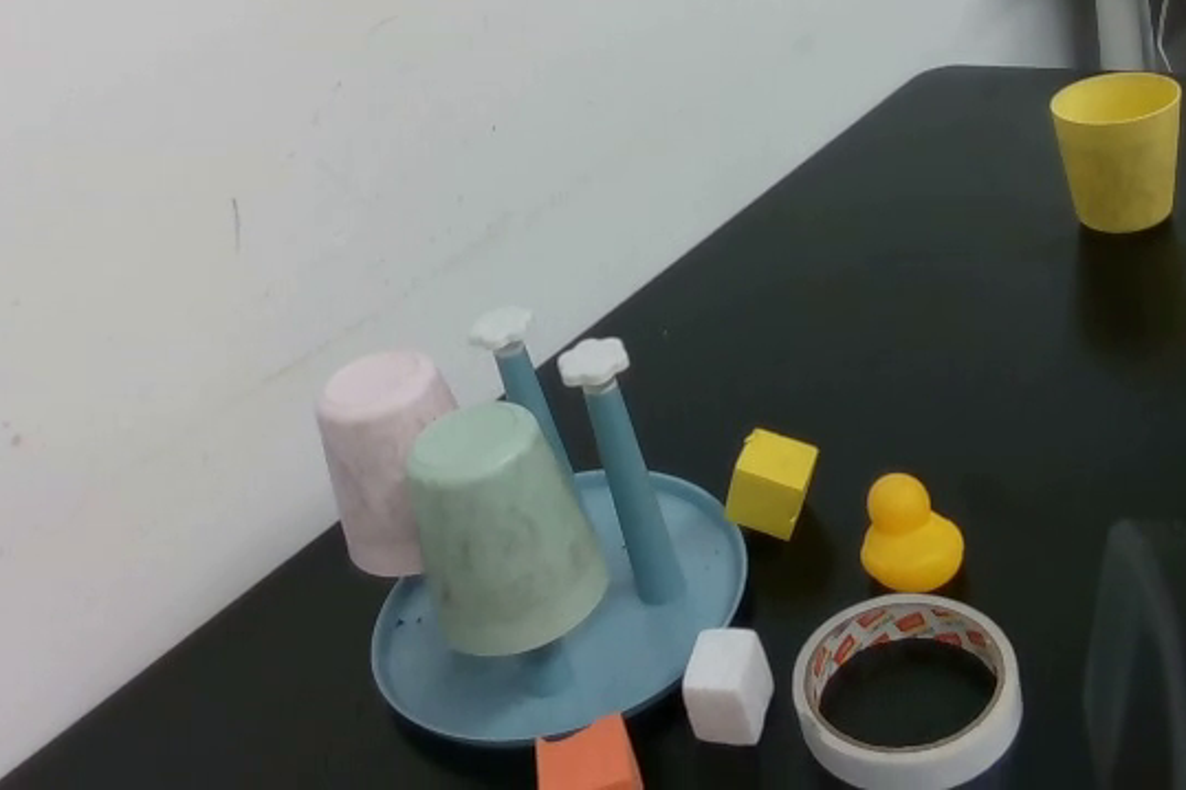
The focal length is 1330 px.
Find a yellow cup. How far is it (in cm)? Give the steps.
Location: (1116, 119)
Edges: (1115, 73), (1115, 232)
Span in pixels = 232 - 73 = 159 px
Actual span: about 10.8 cm
Distance = focal length * actual span / span in pixels = 1330 * 10.8 / 159 = 90.3 cm
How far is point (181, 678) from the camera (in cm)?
67.2
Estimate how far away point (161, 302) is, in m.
0.690
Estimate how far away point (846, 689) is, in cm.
55.9
